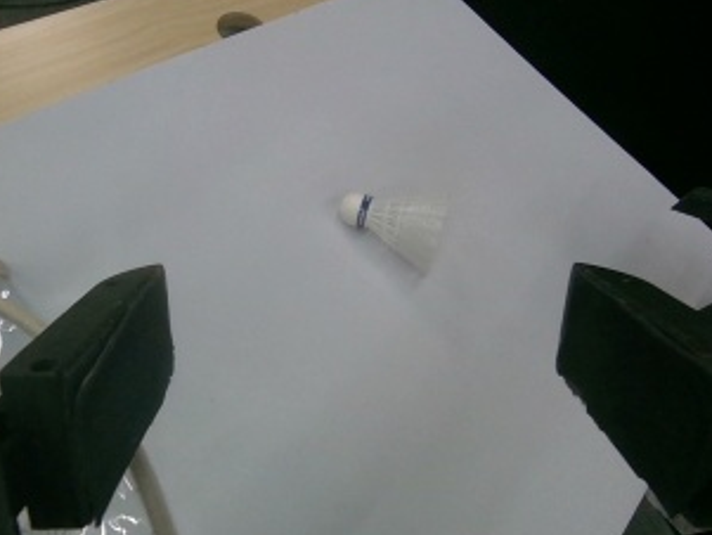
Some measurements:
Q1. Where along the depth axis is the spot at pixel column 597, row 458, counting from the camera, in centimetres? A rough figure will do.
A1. 39 centimetres.

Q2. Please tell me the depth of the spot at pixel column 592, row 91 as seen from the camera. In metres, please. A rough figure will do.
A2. 0.73 metres.

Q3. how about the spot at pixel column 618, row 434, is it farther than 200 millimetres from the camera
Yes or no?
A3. No.

